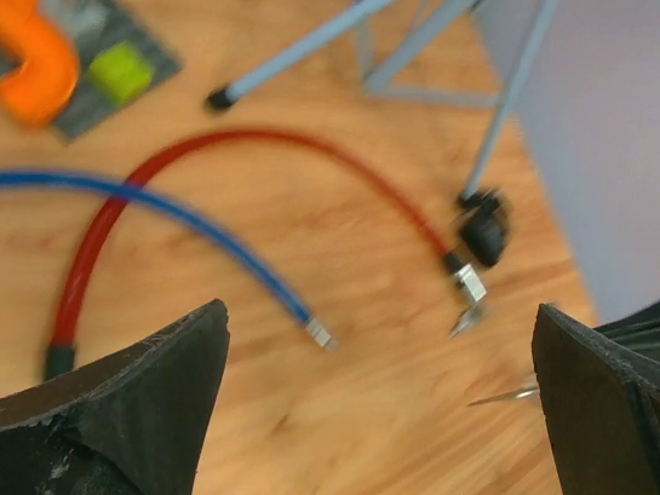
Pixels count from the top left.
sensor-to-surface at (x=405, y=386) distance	48 centimeters
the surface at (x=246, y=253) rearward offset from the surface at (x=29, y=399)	35 centimeters
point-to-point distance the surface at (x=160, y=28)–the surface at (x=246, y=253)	22 centimeters
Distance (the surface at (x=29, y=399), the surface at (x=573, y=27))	83 centimeters
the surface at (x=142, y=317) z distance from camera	39 centimeters
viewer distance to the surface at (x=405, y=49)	52 centimeters
